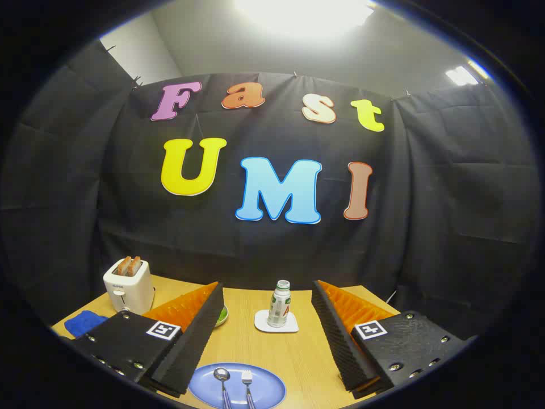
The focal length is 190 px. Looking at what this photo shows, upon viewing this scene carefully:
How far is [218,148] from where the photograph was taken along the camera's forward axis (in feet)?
2.358

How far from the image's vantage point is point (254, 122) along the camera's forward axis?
0.725 metres

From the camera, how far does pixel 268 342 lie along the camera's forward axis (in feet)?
1.266

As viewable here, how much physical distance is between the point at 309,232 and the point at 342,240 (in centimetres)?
15.7

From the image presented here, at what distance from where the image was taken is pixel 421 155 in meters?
0.682

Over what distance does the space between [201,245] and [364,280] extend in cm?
79.4

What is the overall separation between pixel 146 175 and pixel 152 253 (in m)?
0.417

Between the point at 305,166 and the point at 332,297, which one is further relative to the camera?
the point at 305,166

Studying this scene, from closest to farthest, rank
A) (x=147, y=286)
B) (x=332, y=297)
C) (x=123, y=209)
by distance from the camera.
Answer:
(x=332, y=297), (x=147, y=286), (x=123, y=209)

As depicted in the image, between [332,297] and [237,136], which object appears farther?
[237,136]

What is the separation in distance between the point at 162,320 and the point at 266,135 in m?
0.773

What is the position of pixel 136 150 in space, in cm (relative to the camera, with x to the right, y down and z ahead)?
(-66.6, -31.6, 70.0)

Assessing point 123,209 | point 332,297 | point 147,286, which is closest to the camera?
point 332,297

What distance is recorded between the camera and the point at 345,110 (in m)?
0.748

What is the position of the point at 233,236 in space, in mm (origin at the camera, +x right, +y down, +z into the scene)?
(-160, 145, 730)

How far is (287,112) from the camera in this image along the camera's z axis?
0.732m

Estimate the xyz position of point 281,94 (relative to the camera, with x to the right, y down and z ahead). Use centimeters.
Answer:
(4.2, -59.3, 73.1)

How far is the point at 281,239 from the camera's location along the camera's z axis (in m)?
0.740

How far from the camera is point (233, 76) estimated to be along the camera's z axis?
0.719m

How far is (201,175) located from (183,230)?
280mm

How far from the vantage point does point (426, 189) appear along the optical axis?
659 millimetres

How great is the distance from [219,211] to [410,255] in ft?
3.001

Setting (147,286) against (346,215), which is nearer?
(147,286)
